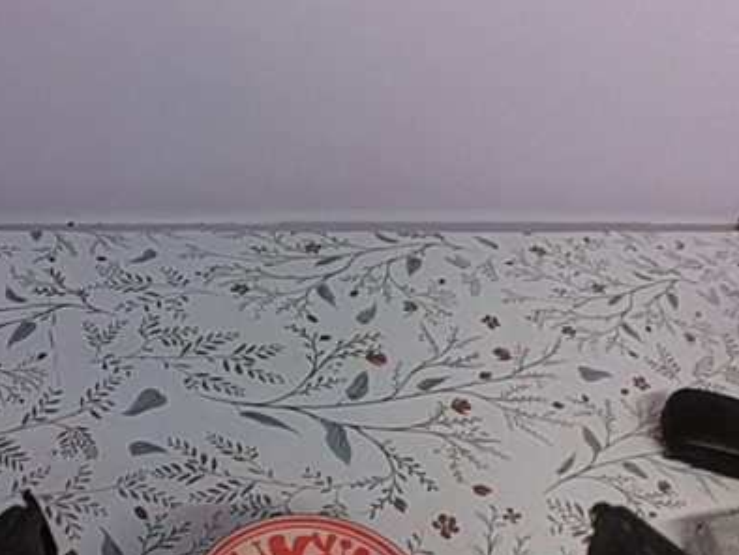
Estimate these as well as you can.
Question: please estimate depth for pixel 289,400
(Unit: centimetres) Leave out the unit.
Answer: 43.4

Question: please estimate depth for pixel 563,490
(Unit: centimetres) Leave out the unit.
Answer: 40.8

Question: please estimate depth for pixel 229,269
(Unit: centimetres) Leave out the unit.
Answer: 54.0

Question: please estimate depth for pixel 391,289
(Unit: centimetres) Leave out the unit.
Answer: 55.6

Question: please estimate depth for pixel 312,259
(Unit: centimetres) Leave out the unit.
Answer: 57.4

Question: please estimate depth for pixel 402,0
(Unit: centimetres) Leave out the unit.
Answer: 52.8

